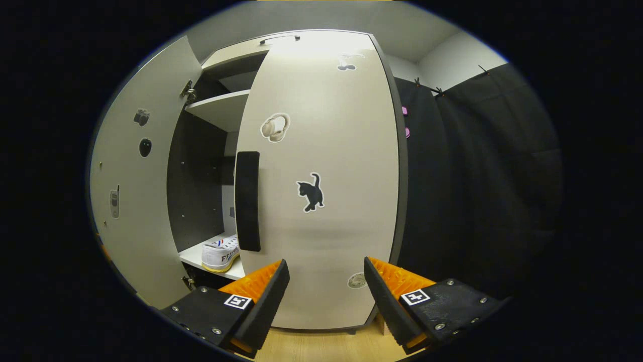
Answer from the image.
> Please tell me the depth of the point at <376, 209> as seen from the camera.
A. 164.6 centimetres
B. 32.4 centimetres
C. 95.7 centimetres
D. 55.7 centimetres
B
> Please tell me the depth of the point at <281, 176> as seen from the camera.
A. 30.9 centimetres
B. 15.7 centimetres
A
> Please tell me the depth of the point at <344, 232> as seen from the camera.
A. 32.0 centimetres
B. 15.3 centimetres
A
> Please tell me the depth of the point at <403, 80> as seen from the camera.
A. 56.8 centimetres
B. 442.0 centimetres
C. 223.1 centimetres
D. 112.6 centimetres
D
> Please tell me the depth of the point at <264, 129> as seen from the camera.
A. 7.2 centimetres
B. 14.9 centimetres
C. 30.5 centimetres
C
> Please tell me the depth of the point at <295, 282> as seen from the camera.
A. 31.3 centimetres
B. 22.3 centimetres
A
